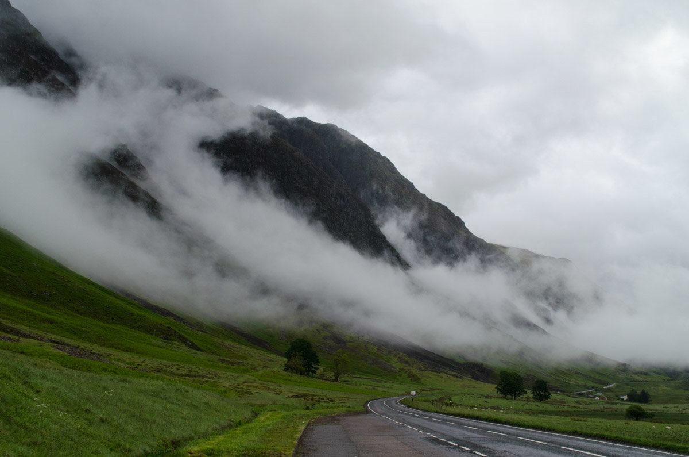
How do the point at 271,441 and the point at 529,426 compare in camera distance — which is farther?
the point at 529,426

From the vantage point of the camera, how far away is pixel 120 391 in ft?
87.9

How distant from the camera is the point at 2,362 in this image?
61.3 ft

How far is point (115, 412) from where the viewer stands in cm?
2184

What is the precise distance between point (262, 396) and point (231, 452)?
164 feet

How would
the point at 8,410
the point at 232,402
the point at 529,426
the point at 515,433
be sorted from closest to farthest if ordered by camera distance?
the point at 8,410 → the point at 515,433 → the point at 529,426 → the point at 232,402

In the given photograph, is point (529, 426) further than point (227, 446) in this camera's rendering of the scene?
Yes

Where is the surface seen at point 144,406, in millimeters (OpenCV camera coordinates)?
(-13362, 11882, 26312)

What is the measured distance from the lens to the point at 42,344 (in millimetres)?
60250

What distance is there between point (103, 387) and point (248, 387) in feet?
187

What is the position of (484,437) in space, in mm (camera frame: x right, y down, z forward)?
(10408, 15516, 29250)

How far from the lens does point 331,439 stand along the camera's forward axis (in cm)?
2942

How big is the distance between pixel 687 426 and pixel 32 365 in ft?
241

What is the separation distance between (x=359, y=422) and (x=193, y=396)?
19.0 meters

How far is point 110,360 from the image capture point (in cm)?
6894

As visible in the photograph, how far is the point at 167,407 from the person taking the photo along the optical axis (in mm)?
29469

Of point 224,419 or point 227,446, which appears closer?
point 227,446

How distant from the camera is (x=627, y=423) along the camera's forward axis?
49500 mm

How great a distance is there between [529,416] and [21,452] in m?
61.6

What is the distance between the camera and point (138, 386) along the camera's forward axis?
3331cm

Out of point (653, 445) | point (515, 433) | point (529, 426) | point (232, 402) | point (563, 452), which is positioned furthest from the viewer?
point (232, 402)

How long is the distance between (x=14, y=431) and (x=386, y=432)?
27345 millimetres

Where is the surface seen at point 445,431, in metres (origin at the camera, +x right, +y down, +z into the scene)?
(8.50, 17.15, 33.16)
